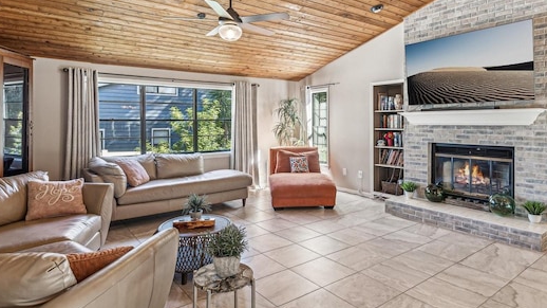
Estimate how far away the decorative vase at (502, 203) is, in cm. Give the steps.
Edge pixels: (489, 204), (515, 204)
Actual size ≈ 31.7 cm
Size in pixels = 515 − 489 = 26 px
Focal length ≈ 340 px
Distance from the camera = focal length × actual size / size in pixels = 340 × 31.7 / 26 = 414.5 cm
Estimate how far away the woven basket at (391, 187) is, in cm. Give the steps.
Edge pixels: (381, 186), (402, 189)
Actual size ≈ 37.0 cm
Size in pixels = √((402 − 381)² + (189 − 186)²) = 21 px
Distance from the camera = focal length × actual size / size in pixels = 340 × 37.0 / 21 = 599.0 cm
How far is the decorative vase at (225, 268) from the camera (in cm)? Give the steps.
Edge pixels: (212, 263), (240, 263)
Actual size ≈ 14.8 cm
Size in pixels = 240 − 212 = 28 px
Distance from the camera = focal length × actual size / size in pixels = 340 × 14.8 / 28 = 179.7 cm
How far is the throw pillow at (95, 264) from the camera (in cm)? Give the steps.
Edge pixels: (73, 275), (132, 246)
Actual size ≈ 29.3 cm
Size in pixels = √((132 − 73)² + (275 − 246)²) = 66 px
Distance from the camera = focal length × actual size / size in pixels = 340 × 29.3 / 66 = 150.9 cm
